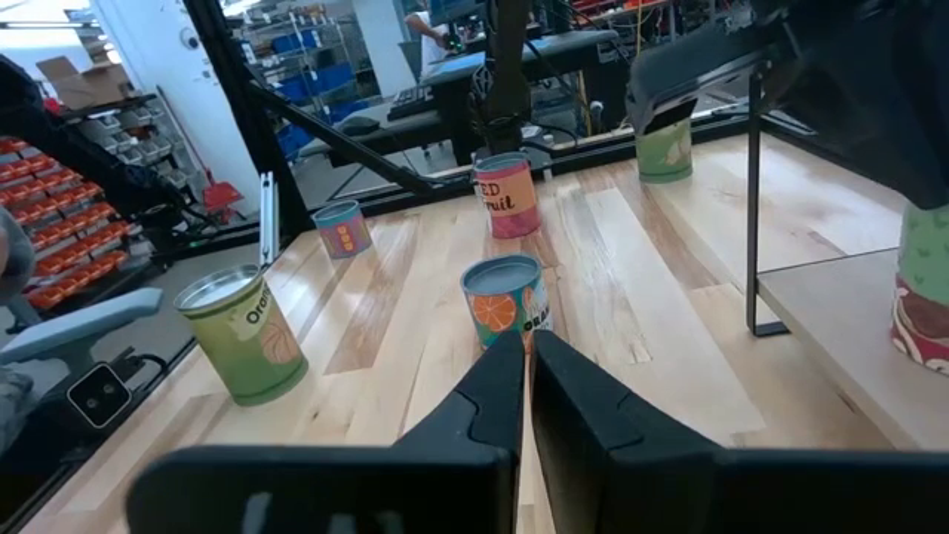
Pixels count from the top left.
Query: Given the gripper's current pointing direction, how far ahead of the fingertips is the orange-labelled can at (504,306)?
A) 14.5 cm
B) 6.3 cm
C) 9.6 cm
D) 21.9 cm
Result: D) 21.9 cm
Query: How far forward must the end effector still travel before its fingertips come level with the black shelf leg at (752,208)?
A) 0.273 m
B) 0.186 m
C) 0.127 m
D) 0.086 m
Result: B) 0.186 m
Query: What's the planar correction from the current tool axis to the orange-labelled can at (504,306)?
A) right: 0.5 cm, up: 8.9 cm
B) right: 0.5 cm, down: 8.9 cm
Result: B) right: 0.5 cm, down: 8.9 cm
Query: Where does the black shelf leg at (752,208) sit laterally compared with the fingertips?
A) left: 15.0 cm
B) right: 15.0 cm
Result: B) right: 15.0 cm
